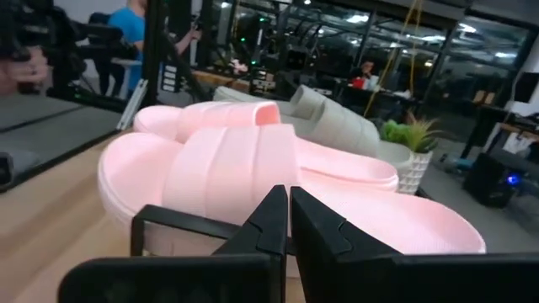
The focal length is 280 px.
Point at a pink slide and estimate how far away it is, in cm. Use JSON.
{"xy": [362, 171], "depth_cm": 24.7}
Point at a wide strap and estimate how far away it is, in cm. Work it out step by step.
Pixel: (234, 161)
Edges: (167, 179), (298, 172)
Size in the image = sqrt((298 - 167)^2 + (179 - 172)^2) = 131 px
Real size ≈ 6.6 cm
Depth = focal length * real size / size in the image = 280 * 6.6 / 131 = 14.1 cm
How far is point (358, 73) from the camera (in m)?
4.579
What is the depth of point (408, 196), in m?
0.213
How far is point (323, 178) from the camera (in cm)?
22.2
